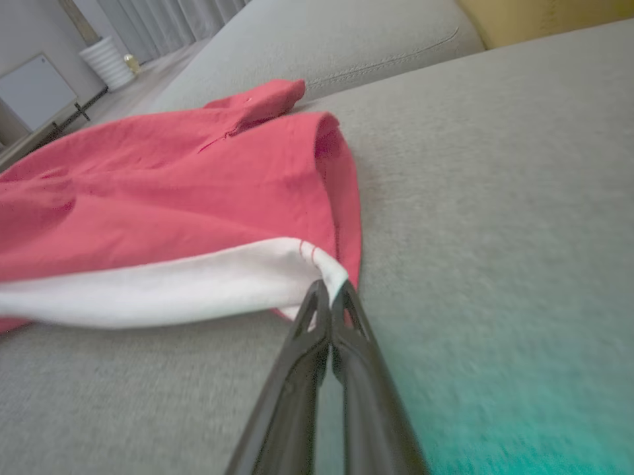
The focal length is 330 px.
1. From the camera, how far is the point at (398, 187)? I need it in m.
About 0.146 m
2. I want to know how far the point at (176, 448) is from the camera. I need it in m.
About 0.098 m
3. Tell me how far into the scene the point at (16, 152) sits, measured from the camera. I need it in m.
About 2.027 m
